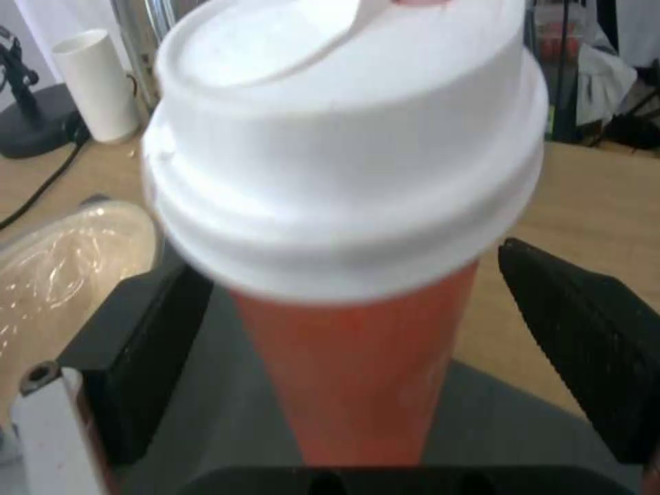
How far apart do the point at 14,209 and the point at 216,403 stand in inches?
14.73

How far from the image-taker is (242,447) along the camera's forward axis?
212 millimetres

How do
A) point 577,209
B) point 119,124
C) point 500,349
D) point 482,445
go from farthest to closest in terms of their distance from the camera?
point 119,124 > point 577,209 > point 500,349 > point 482,445

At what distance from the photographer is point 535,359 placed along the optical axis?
0.743 feet

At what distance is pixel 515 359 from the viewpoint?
0.748ft

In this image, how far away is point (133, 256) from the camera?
0.765ft

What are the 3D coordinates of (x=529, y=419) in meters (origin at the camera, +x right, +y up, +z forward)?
(0.120, -0.080, 0.204)

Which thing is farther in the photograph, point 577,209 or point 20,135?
point 20,135

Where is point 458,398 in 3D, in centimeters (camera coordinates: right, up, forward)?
(8.0, -7.4, 21.6)

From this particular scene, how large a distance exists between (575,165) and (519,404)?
0.232 meters

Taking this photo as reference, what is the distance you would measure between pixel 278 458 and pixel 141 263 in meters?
0.134

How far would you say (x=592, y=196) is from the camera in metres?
0.313

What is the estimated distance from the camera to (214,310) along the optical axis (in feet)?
0.916

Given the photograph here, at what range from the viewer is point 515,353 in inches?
9.08

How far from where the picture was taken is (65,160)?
1.517 feet

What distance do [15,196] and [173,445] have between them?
393 millimetres

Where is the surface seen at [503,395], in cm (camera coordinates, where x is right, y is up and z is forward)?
(10.9, -7.2, 21.4)

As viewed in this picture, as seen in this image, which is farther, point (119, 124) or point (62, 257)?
point (119, 124)

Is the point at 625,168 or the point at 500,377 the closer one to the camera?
the point at 500,377

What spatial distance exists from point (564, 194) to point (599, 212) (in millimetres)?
31

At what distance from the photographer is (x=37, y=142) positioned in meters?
0.470

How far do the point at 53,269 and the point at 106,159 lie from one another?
9.59 inches

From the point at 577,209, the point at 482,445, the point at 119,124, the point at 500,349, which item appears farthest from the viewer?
the point at 119,124
